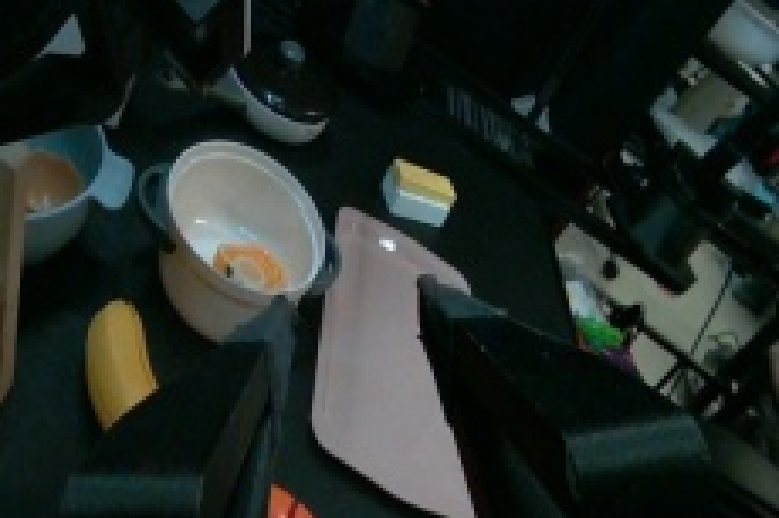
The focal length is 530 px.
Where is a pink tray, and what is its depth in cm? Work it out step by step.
Location: (377, 407)
Edges: (385, 223), (393, 494)
Size in pixels = sqrt((393 - 385)^2 + (494 - 223)^2) = 271 px
True size ≈ 20.6 cm
Depth = focal length * true size / size in pixels = 530 * 20.6 / 271 = 40.3 cm
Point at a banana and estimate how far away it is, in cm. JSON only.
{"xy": [120, 374], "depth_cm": 28.0}
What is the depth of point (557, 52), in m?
0.859
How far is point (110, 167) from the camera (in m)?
0.320
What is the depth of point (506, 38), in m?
0.858
